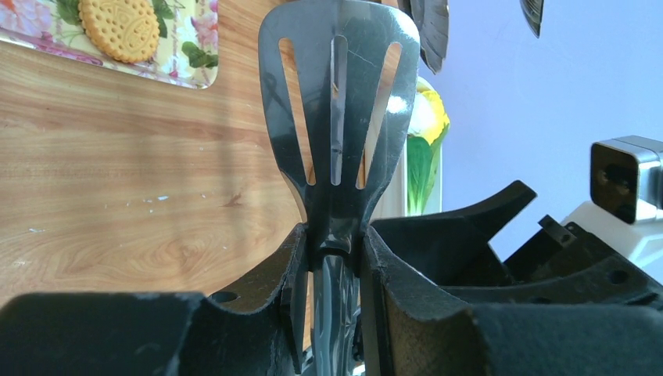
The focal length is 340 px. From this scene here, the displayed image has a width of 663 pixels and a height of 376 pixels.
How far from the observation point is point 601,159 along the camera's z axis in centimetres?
19.5

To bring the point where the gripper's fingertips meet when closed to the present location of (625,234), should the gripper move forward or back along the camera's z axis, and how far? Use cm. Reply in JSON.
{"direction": "forward", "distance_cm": 2.9}

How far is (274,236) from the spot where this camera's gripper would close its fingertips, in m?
0.241

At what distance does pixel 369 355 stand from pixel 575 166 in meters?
0.748

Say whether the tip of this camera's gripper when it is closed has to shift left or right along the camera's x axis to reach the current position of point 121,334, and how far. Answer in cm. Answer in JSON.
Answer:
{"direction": "left", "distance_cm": 1.9}

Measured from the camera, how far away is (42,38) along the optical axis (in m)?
0.187

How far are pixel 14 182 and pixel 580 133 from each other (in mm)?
819

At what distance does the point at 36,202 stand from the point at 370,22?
0.676ft

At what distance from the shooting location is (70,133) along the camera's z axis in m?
0.202

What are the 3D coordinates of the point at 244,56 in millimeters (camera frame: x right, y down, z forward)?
(-91, -131, 329)

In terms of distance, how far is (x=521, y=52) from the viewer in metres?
0.702

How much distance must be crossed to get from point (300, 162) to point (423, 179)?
0.524m

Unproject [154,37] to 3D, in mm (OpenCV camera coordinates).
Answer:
(-128, -107, 233)

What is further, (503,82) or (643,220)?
(503,82)

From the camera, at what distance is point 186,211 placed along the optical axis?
276 mm

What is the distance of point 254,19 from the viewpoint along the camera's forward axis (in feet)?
1.118

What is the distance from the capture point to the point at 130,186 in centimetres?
23.5

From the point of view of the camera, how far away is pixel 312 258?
0.428ft

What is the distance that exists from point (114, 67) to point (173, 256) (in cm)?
14.1

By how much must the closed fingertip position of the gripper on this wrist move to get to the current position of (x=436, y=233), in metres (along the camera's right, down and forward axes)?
(0.073, 0.013, 0.096)

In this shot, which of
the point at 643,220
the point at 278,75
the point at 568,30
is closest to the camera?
the point at 278,75

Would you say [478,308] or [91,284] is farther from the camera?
[91,284]

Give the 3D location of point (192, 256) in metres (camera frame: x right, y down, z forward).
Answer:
(-0.122, 0.055, 0.282)

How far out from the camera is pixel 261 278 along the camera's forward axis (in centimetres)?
8.6

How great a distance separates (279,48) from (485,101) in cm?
72.5

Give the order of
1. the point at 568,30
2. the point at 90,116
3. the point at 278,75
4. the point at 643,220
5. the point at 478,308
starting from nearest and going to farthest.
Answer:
the point at 478,308 < the point at 278,75 < the point at 643,220 < the point at 90,116 < the point at 568,30

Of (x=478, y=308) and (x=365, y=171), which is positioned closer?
(x=478, y=308)
